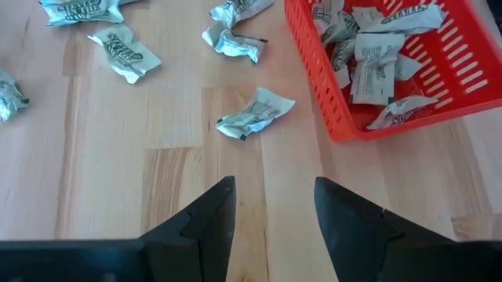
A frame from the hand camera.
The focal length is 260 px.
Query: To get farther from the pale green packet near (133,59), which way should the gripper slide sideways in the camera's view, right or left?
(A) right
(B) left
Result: (A) right
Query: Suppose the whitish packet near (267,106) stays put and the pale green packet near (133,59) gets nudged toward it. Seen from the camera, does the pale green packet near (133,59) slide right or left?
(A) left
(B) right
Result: (B) right
